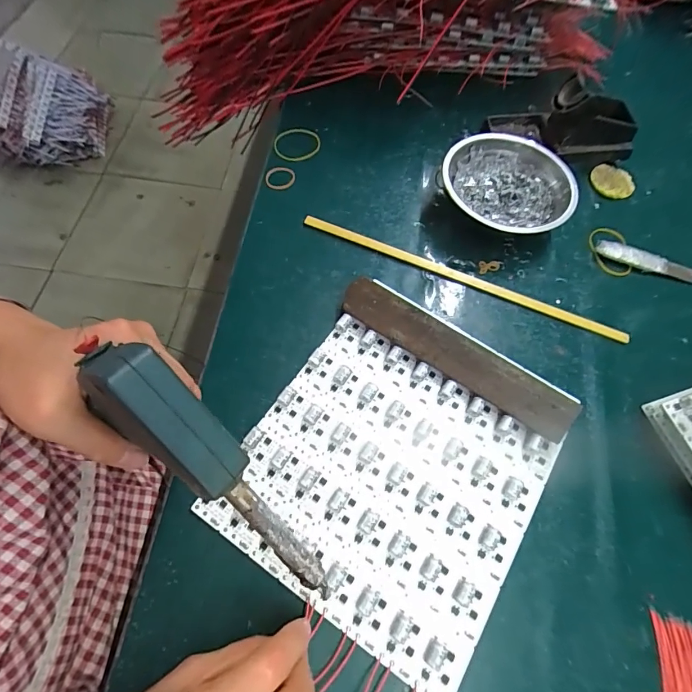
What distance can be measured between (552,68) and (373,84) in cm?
24.1

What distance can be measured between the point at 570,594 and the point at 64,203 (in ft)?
5.51

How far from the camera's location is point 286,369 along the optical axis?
12.96 inches

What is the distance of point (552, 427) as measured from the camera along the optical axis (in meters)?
0.31

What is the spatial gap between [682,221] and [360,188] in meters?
0.34

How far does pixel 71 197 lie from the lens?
4.473 ft

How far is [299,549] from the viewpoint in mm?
224

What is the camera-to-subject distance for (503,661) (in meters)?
0.26

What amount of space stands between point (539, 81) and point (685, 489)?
0.50 m

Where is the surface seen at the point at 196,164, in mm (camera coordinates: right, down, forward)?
(-550, -667, 1476)

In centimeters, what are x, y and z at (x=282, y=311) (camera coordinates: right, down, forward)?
(-5.7, -3.1, 35.6)

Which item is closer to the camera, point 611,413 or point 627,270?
point 611,413

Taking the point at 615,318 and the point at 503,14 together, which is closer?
the point at 615,318

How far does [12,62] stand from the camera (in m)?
1.29

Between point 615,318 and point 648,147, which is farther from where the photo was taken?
point 648,147

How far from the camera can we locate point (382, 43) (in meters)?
0.47

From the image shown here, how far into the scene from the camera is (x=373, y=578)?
0.885ft

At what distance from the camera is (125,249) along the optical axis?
4.221 ft

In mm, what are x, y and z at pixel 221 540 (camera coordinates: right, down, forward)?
(-85, 132, 272)

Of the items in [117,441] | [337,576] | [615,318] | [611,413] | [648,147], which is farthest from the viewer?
[648,147]

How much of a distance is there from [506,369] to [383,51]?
41.2 cm

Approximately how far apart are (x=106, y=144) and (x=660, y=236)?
1736 mm

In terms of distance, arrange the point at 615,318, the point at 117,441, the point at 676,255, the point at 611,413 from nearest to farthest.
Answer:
the point at 117,441 → the point at 611,413 → the point at 615,318 → the point at 676,255
